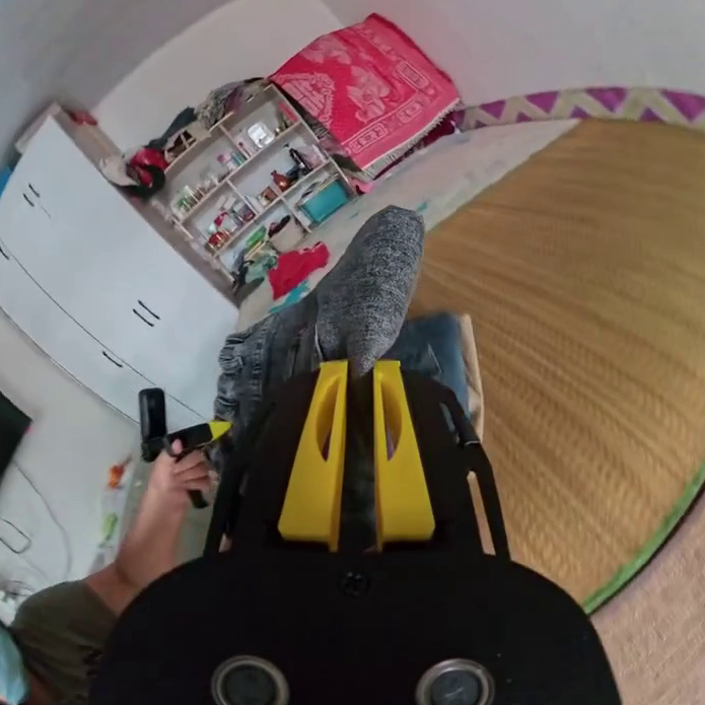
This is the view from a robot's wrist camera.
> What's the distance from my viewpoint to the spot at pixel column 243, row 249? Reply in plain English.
The depth is 1.95m.
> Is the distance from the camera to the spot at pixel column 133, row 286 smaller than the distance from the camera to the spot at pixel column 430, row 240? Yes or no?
No.
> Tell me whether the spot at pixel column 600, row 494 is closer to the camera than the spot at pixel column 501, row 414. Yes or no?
Yes.
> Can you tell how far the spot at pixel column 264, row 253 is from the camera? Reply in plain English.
The depth is 1.87m.
